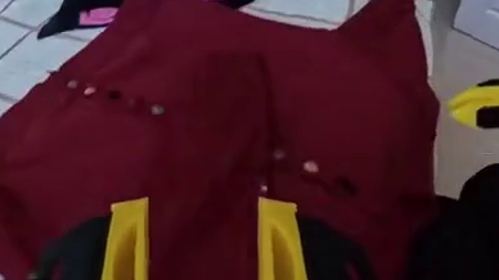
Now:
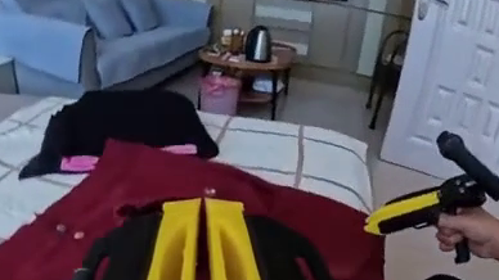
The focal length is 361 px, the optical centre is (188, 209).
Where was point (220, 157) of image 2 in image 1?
[256, 4]
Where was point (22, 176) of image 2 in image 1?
[41, 36]
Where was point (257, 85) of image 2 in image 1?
out of view
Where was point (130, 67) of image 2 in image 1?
out of view
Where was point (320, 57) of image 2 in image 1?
out of view
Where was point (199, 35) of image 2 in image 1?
out of view
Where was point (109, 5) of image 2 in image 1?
out of view
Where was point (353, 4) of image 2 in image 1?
out of view
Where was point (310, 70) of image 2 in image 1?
out of view
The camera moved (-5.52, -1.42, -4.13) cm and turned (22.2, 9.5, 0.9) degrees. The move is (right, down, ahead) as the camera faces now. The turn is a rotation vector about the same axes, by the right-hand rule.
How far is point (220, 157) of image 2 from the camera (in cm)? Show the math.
Same point in image 1: (256, 4)
Lens distortion: too large to triangulate
Depth by eye ≈ 72.4 cm
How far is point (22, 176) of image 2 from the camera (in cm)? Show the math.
Same point in image 1: (41, 36)
Lens distortion: too large to triangulate
Depth by eye ≈ 66.4 cm
